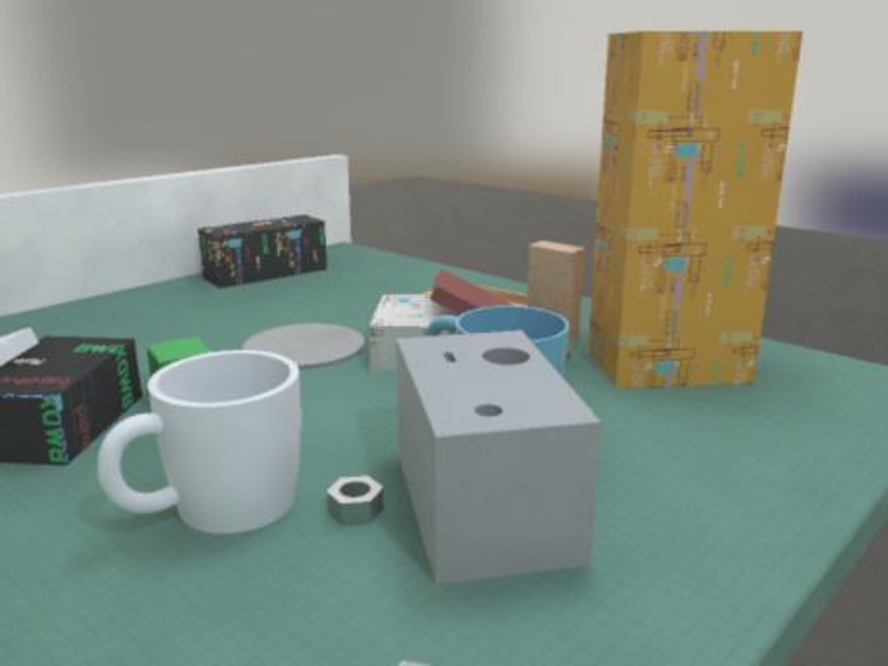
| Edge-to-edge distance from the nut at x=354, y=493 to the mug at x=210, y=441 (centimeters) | 1.9 centimetres |
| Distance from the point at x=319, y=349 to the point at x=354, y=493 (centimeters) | 23.1 centimetres |
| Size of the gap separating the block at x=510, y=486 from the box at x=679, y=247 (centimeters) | 11.6 centimetres |
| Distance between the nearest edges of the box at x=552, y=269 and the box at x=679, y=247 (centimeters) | 2.3 centimetres |
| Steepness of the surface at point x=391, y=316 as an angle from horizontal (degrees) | 0° |
